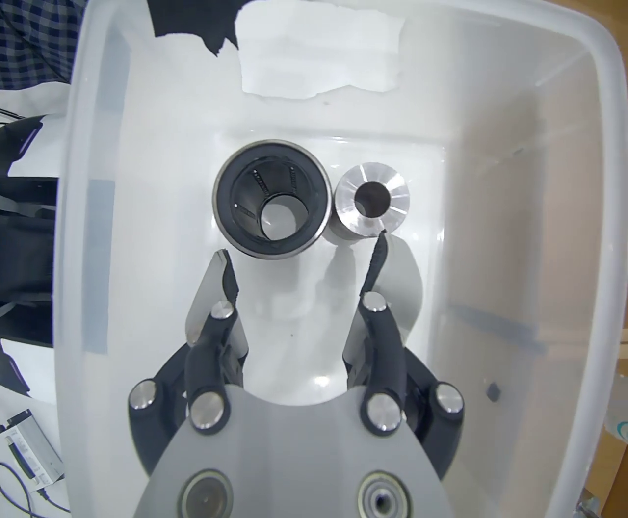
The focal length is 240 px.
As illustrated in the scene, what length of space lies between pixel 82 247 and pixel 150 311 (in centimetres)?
10.1

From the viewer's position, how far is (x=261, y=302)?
0.169 metres

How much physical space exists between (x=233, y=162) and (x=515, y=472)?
7.53 inches

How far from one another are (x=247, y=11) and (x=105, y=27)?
2.01 inches

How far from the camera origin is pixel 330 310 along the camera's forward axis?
0.556 ft

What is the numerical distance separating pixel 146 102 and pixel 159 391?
0.126 metres

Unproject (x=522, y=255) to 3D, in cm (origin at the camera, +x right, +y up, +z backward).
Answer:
(10.5, -0.3, -10.6)

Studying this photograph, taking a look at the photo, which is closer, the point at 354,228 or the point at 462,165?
the point at 354,228

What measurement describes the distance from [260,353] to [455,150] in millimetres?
201

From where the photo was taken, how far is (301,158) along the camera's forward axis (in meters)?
0.099

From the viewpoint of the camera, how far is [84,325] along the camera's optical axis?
0.077 m

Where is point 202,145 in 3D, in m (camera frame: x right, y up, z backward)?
(-0.073, 0.075, -0.166)

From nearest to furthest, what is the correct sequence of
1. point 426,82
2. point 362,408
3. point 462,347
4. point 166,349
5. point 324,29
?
point 362,408 < point 324,29 < point 426,82 < point 462,347 < point 166,349

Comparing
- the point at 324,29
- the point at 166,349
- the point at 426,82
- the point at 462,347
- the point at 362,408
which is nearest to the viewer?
the point at 362,408

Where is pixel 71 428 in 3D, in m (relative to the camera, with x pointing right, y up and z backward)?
(-0.079, -0.060, -0.071)

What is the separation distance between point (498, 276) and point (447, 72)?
0.106 meters

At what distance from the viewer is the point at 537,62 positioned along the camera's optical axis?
8.7cm

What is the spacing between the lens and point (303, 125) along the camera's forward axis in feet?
0.523

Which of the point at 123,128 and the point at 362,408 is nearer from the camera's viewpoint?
the point at 362,408

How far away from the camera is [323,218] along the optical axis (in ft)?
0.320

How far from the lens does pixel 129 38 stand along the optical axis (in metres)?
0.085

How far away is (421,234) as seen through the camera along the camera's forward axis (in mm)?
167

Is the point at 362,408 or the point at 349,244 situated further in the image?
the point at 349,244
